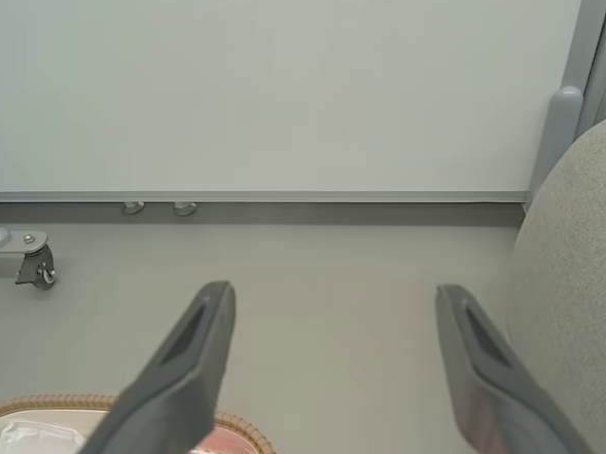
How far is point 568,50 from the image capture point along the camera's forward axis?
0.607 meters

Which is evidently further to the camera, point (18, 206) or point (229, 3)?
point (18, 206)

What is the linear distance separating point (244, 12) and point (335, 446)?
20.16 inches

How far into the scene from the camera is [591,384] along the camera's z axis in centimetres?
29.8

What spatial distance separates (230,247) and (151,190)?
0.152 metres

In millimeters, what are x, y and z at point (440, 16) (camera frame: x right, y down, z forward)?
(162, -246, 600)

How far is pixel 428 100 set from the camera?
2.174ft

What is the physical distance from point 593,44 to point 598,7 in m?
0.042

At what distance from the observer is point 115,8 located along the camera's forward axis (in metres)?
0.634

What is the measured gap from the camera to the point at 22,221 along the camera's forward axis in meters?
0.906

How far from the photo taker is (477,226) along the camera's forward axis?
79.1cm

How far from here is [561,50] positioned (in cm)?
60.7

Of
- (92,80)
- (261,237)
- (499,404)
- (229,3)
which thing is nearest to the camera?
(499,404)

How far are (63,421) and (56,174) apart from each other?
0.476 m

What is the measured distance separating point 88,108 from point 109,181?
0.399 feet

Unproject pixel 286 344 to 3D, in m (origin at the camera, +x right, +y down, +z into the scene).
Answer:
(-0.021, 0.152, 0.641)

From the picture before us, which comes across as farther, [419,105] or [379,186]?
[379,186]

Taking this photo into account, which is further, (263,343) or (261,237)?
(261,237)

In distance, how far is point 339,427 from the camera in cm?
54.3

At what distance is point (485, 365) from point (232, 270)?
2.262 feet

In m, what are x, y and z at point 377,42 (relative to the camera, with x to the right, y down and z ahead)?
(0.091, -0.224, 0.626)

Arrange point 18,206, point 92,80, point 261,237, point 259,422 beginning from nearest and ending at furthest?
point 259,422
point 92,80
point 261,237
point 18,206

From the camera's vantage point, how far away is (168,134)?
0.736 m
